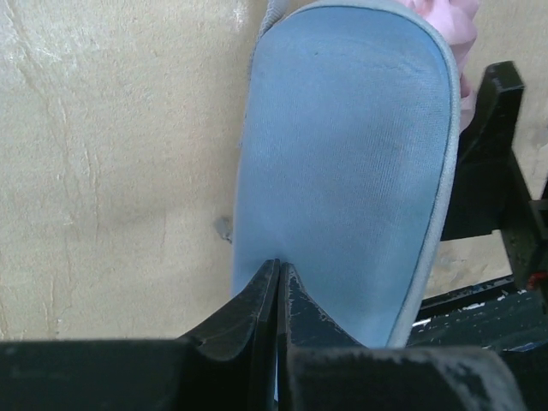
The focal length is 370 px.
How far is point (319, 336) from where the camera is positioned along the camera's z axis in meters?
0.08

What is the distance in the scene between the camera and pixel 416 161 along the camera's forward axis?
12.1cm

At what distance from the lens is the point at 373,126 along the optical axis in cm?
12.4

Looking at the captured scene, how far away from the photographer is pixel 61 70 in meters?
0.17

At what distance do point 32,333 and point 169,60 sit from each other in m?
0.17

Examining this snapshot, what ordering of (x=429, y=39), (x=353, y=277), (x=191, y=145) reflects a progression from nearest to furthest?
(x=429, y=39) → (x=353, y=277) → (x=191, y=145)

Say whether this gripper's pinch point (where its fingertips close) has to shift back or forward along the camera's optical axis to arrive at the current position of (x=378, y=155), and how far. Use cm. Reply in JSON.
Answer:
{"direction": "back", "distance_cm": 2.3}

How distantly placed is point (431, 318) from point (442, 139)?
19.0 cm

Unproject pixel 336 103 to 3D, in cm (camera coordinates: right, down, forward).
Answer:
(2.2, -3.6, 12.8)

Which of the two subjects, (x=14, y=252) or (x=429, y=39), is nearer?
(x=429, y=39)

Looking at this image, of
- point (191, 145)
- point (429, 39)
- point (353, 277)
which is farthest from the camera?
point (191, 145)

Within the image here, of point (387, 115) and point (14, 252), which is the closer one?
point (387, 115)

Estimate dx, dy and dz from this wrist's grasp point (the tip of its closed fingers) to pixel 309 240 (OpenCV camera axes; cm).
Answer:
(1.1, -1.2, -0.5)

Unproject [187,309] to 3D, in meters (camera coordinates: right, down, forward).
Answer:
(-0.051, 0.062, 0.224)

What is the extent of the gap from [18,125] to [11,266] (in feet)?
0.24

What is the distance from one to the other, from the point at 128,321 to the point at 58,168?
9.5 cm

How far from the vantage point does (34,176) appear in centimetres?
18.0

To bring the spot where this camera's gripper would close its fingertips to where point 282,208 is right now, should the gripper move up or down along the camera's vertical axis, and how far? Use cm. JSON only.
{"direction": "up", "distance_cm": 2.4}

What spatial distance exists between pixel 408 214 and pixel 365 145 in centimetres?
2.9

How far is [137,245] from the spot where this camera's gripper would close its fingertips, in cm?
9.3

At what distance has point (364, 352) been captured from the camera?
0.104 feet

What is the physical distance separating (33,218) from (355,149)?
0.16 metres

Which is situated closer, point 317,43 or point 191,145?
point 317,43

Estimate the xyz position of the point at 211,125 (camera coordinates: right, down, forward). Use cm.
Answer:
(-3.1, -4.0, 18.5)

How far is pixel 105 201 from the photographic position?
19.0 cm

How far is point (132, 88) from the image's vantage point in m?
0.17

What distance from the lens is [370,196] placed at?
0.13 m
